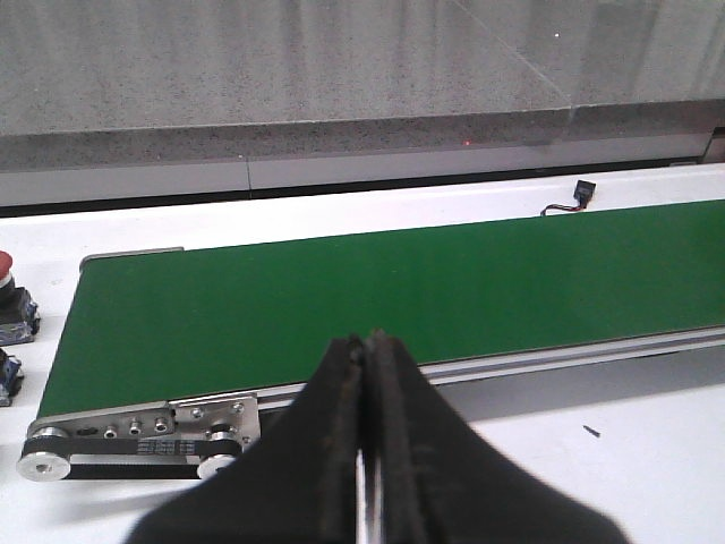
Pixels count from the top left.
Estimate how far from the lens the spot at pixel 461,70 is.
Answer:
28.3 in.
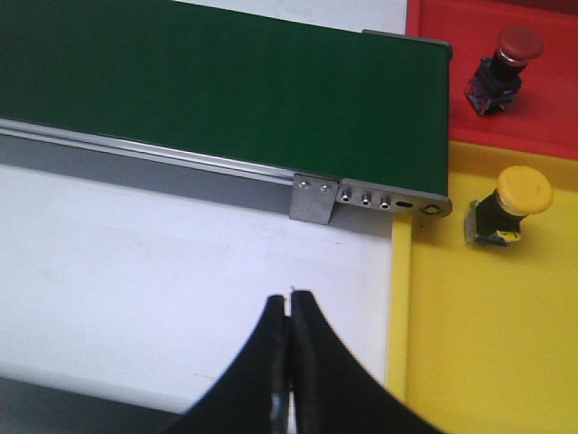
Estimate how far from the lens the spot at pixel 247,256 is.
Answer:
14.1 in.
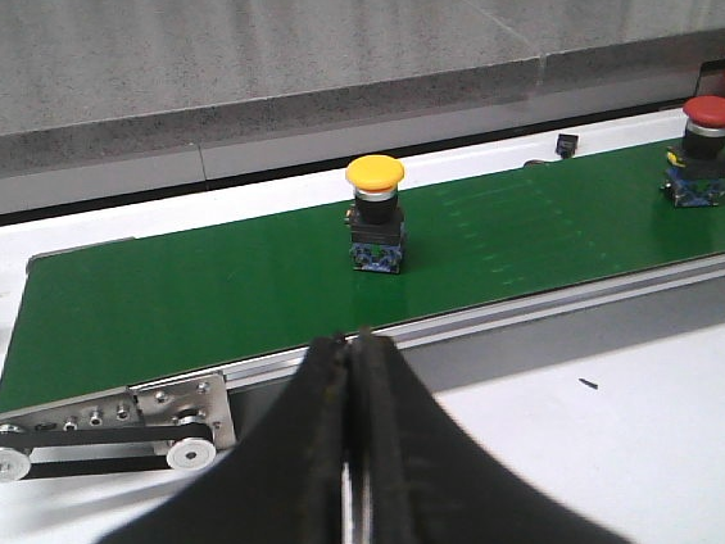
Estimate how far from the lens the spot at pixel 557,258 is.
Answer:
17.1 in.
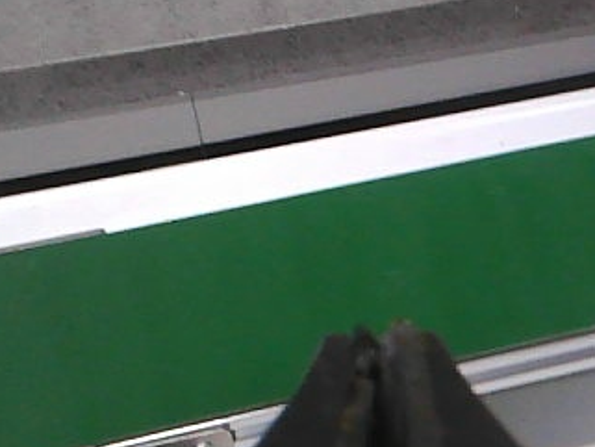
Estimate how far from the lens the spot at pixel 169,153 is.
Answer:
27.2 in.
